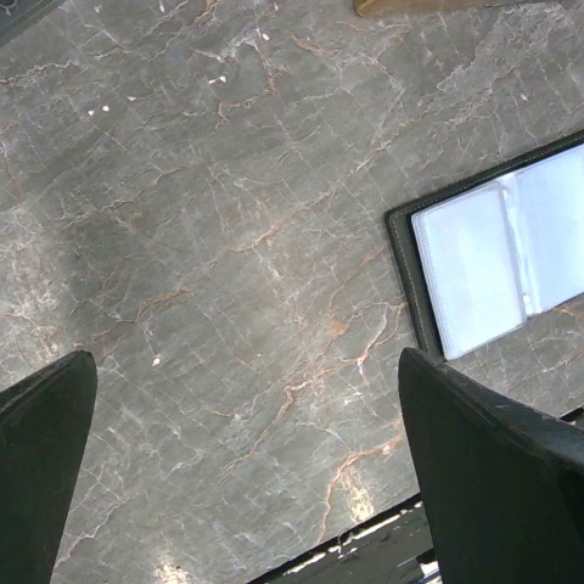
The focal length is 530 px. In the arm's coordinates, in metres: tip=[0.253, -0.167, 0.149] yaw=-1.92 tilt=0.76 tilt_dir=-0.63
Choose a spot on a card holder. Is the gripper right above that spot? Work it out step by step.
Card holder: pixel (503, 242)
Where the gripper would land: (180, 287)
Offset right in the image ≈ 0.195 m
Offset up in the image ≈ 0.021 m
Image right, in the arm's axes = (cos(yaw), sin(yaw)) = (cos(-1.92), sin(-1.92)) = (-0.342, -0.940)
Image up, in the arm's axes = (-sin(yaw), cos(yaw)) = (0.940, -0.342)
Move = offset right × image right + offset up × image up = 0.195 × (-0.342, -0.940) + 0.021 × (0.940, -0.342) = (-0.047, -0.190) m
Goal = tip + move = (0.253, -0.167) + (-0.047, -0.190) = (0.206, -0.357) m
Distance to move = √((-0.047)² + (-0.190)²) = 0.196 m
Lined up (within 0.02 m)? 0.196 ≥ 0.02, so no
